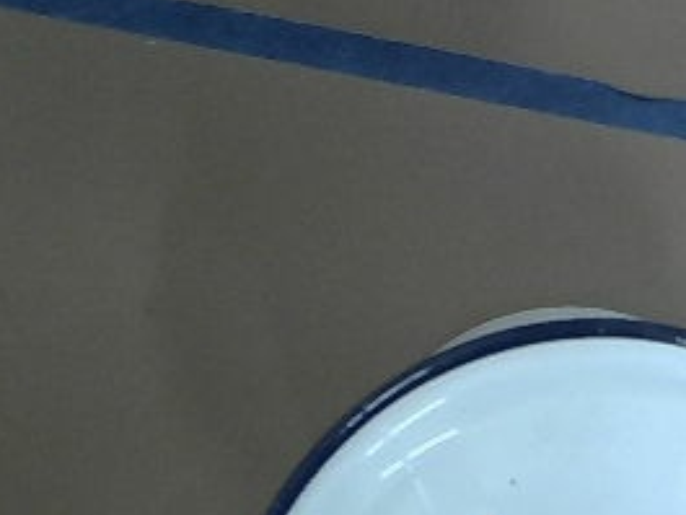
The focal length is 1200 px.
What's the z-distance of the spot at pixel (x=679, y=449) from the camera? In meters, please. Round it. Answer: 0.17 meters.
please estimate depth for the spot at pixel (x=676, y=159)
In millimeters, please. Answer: 268 millimeters.
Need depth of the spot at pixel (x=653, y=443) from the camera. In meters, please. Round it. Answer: 0.17 meters.
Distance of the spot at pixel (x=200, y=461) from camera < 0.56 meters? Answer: Yes.
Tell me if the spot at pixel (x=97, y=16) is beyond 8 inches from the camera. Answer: Yes.
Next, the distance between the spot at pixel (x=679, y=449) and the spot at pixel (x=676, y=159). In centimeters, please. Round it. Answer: 12 centimeters.
